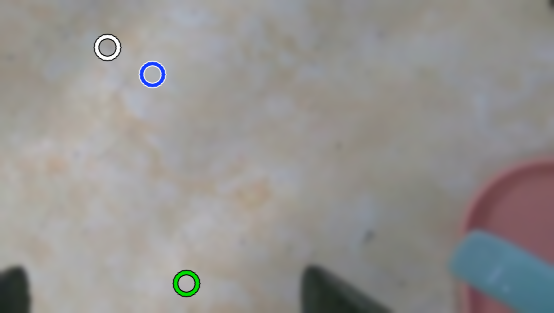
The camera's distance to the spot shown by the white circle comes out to 29.1 cm.
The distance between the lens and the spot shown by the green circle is 27.0 cm.
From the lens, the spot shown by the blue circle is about 28.5 cm away.
